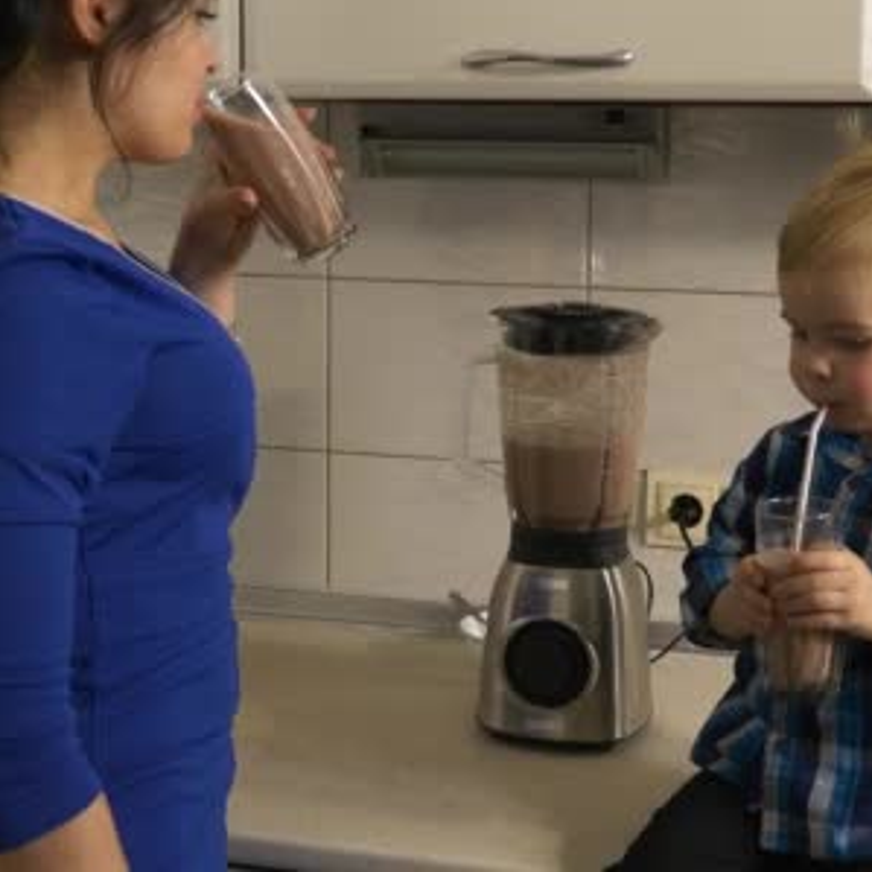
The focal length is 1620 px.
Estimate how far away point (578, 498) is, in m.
1.451
